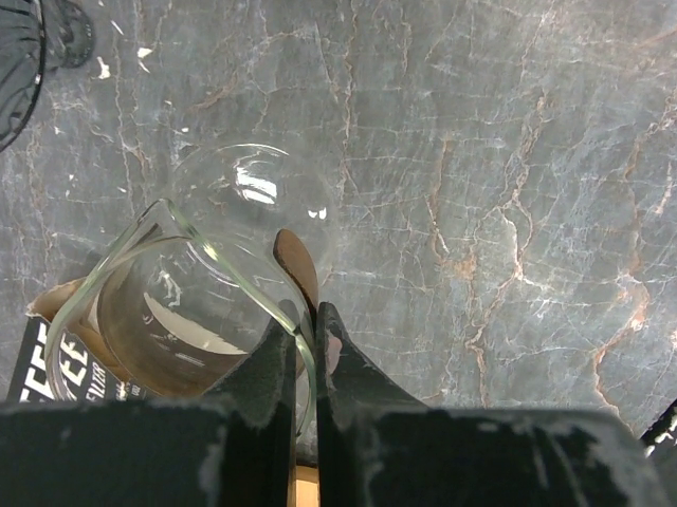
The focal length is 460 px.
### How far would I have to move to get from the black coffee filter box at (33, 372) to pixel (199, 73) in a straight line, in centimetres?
Best guess: 18.4 cm.

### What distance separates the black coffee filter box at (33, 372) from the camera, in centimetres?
About 24.0 cm.

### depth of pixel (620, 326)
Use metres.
0.245 m.

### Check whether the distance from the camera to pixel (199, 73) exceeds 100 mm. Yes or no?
yes

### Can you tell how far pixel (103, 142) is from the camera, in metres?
Maybe 0.245 m.

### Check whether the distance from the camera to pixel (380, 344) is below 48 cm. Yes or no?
yes

